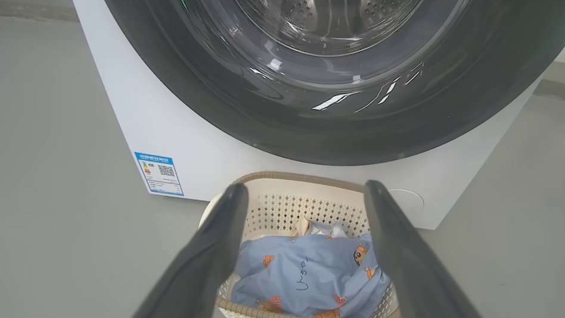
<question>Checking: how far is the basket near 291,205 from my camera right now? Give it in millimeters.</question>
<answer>528 millimeters.</answer>
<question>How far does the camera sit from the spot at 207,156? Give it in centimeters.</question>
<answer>50.2 centimeters.</answer>
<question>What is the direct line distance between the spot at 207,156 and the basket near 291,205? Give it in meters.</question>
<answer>0.166 meters.</answer>
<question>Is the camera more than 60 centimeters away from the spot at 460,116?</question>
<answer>No.</answer>
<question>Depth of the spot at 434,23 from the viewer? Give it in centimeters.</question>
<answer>29.6 centimeters.</answer>
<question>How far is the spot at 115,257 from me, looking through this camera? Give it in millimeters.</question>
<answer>531 millimeters.</answer>
